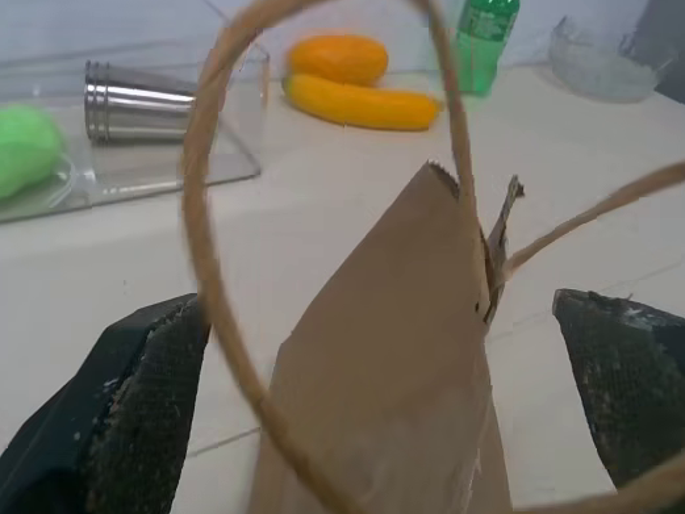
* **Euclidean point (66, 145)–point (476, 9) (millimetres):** 443
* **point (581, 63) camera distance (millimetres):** 666
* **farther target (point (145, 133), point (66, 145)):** point (145, 133)
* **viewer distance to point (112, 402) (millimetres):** 63
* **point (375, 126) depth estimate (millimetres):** 509
